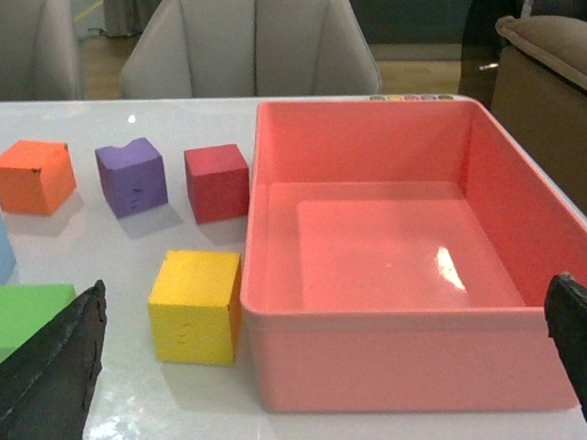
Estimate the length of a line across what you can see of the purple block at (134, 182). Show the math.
Physical span ≈ 7.4 cm
Opposite edges: (125, 147), (142, 211)
Span in pixels = sqrt((142 - 125)^2 + (211 - 147)^2) = 66 px
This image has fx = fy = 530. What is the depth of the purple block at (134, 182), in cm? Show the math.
Depth = focal length * physical span / span in pixels = 530 * 7.4 / 66 = 59.4 cm
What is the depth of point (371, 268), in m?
0.506
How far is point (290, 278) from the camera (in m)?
0.498
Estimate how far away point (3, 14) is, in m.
1.035
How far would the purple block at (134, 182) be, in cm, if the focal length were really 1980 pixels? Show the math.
Depth = focal length * physical span / span in pixels = 1980 * 7.4 / 66 = 222.0 cm
